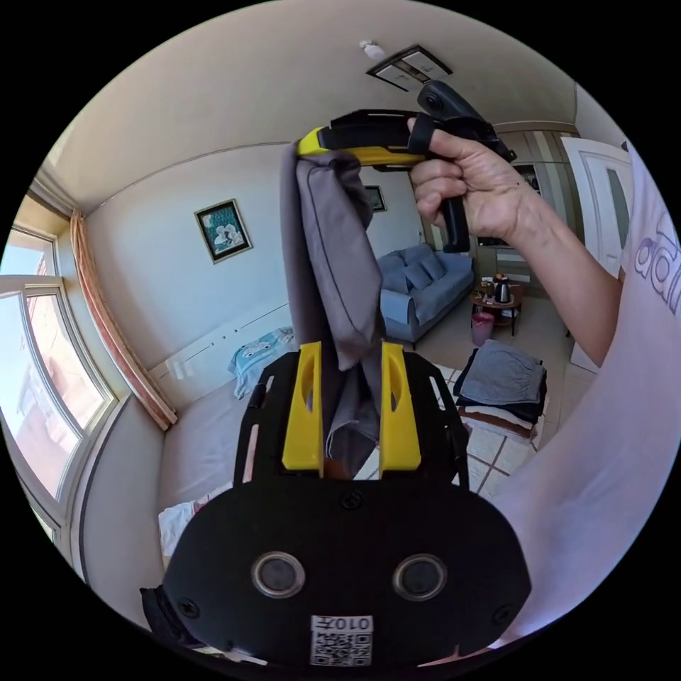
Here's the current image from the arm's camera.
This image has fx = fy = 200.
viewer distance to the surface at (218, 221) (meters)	2.36
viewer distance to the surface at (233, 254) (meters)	2.64
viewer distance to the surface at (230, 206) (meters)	2.40
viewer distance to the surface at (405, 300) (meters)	3.10
